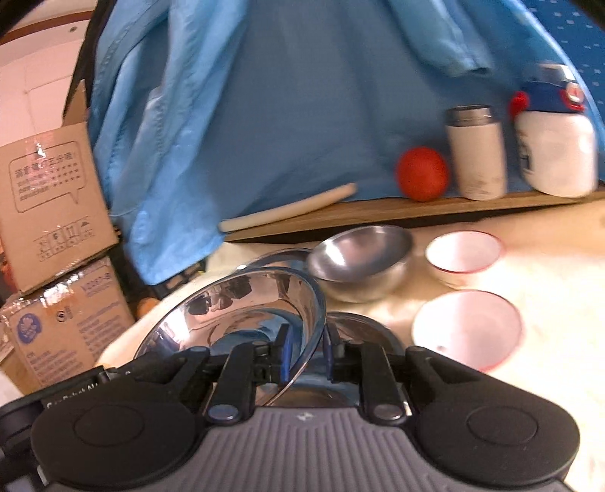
### Give me the depth of the steel bowl at x=359, y=261.
Approx. 33.9 centimetres.

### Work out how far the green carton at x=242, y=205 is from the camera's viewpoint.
I can't see the green carton here.

### As seen in the photo, which lies farther from the camera: the white tumbler at x=477, y=151 or the surface at x=438, y=38?
The white tumbler at x=477, y=151.

### Estimate, in the real 3D scene, the distance from the surface at x=145, y=187 to the surface at x=298, y=209.
Approx. 23.0 centimetres.

### Kindly provide the distance between the surface at x=399, y=245 and the surface at x=181, y=101.
Approx. 31.4 centimetres.

### How far are the blue cloth at x=284, y=95 and the surface at x=105, y=264 from each other?
Approx. 37.8 centimetres.

